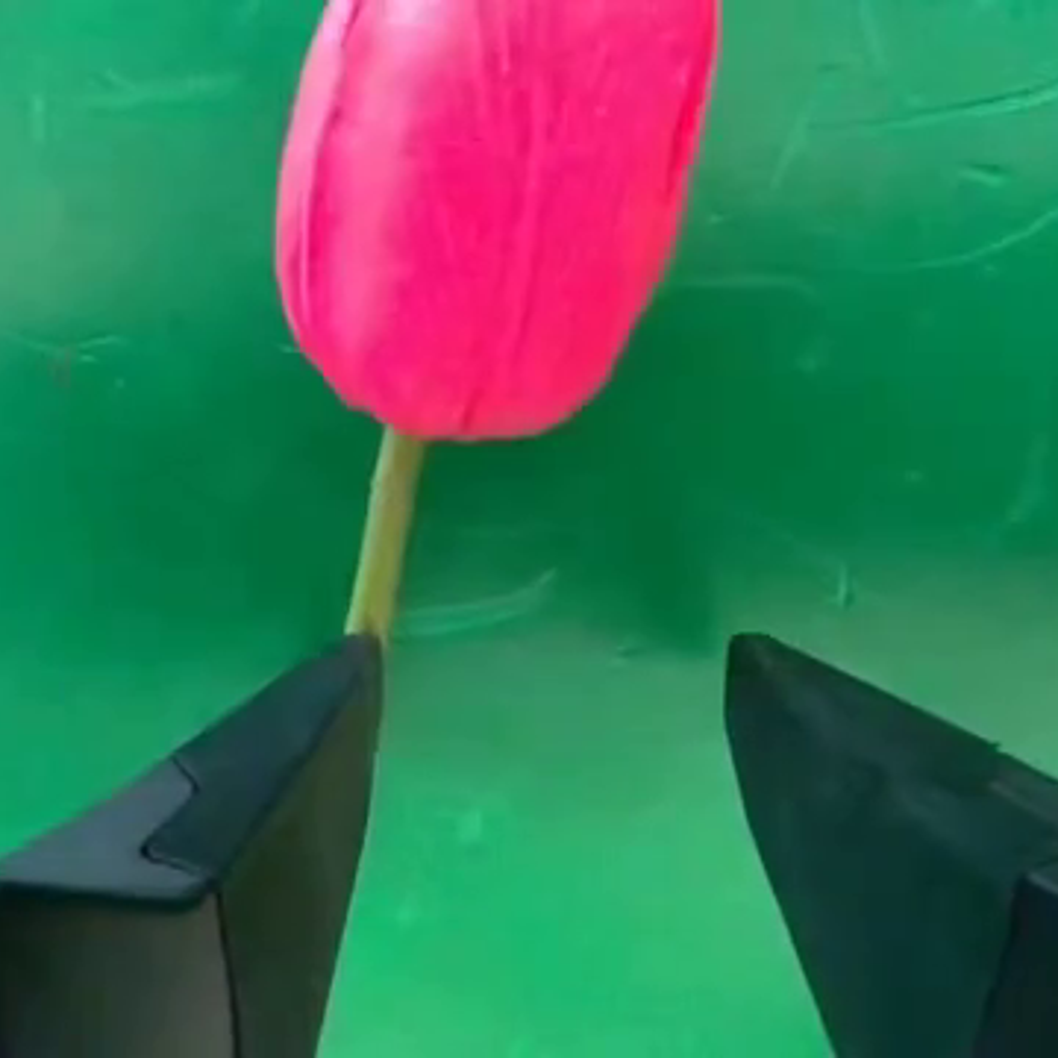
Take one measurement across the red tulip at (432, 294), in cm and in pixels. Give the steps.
Physical size ~ 3.2 cm
Edges: (276, 259), (626, 339)
Size in pixels = sqrt((626 - 276)**2 + (339 - 259)**2) = 359 px
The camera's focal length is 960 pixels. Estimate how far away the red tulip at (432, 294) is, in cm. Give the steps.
Distance from the camera = focal length * physical size / size in pixels = 960 * 3.2 / 359 = 8.6 cm
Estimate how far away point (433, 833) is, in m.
0.12
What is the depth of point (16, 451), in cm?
10.1
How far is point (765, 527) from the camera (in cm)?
10.9
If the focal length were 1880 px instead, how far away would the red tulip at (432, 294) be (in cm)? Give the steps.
Distance from the camera = focal length * physical size / size in pixels = 1880 * 3.2 / 359 = 16.8 cm
